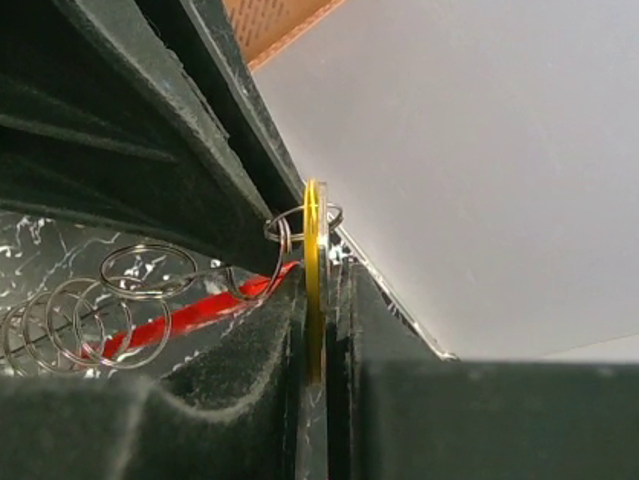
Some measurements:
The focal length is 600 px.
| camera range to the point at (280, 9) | 70.0 cm |
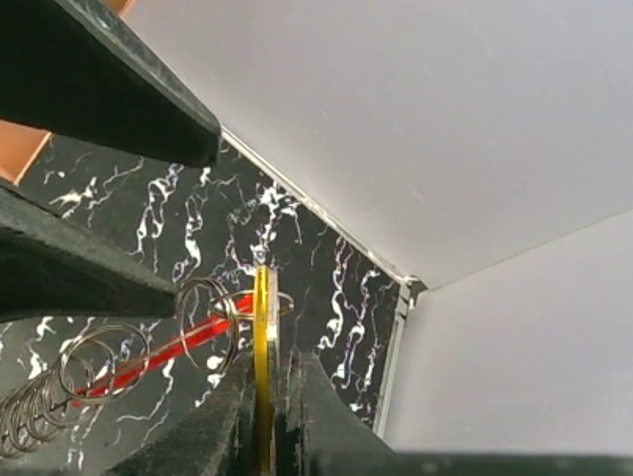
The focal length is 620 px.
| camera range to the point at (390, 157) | 81.3 cm |
